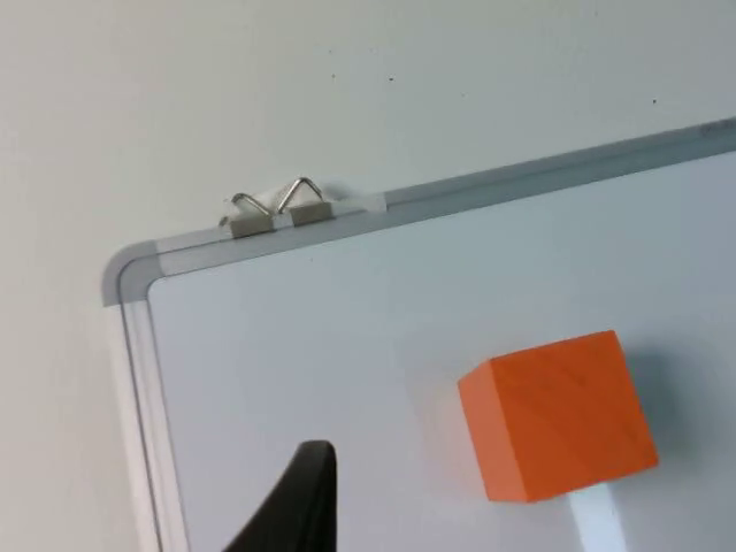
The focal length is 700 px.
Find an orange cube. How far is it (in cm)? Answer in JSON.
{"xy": [559, 418], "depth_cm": 25.2}
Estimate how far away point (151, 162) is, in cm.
33.6
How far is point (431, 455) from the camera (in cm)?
29.8
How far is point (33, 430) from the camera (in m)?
0.290
